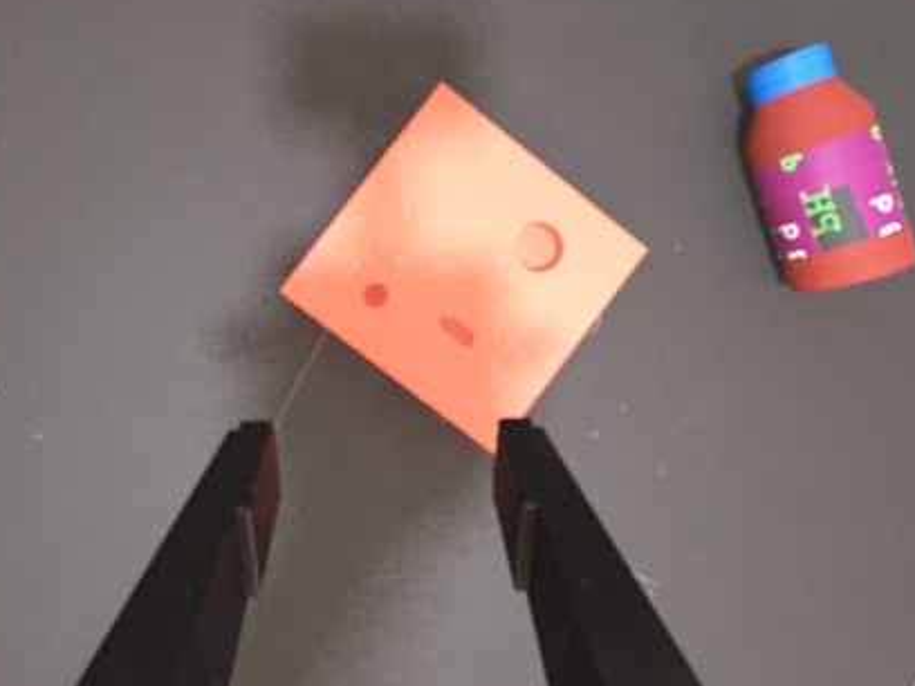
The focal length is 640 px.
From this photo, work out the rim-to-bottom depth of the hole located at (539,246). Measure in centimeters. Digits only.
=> 1.0
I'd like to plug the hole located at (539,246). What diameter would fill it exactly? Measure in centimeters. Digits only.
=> 2.0
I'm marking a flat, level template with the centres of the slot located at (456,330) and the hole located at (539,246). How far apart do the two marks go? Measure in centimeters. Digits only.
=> 4.7
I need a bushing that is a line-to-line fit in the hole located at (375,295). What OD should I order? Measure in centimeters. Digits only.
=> 1.0
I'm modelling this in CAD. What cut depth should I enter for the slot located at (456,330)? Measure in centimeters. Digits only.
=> 0.5
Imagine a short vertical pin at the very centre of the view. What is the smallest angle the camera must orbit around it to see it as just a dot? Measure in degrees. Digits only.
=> 10
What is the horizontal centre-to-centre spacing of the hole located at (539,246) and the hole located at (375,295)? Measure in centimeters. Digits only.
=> 6.8
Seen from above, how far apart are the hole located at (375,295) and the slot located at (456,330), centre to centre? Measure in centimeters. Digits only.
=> 3.5
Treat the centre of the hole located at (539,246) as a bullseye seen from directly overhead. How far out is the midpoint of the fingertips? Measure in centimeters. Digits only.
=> 8.8
